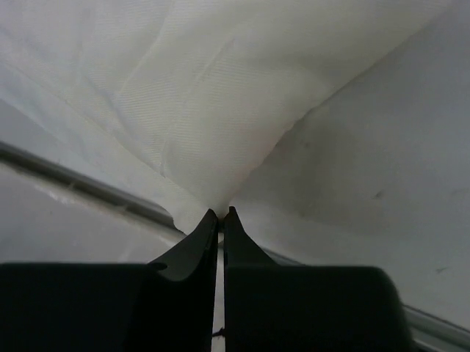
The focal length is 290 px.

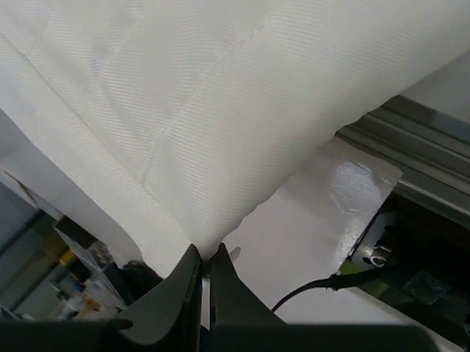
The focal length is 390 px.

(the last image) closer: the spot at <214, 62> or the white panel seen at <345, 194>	the spot at <214, 62>
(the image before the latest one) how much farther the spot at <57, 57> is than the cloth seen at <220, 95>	2.4 centimeters
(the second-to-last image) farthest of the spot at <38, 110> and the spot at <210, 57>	the spot at <38, 110>
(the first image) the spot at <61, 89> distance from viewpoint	17.9 centimeters
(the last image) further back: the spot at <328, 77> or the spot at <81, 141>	the spot at <81, 141>
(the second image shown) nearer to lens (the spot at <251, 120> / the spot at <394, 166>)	the spot at <251, 120>
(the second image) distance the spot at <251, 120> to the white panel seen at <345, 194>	10.1 centimeters
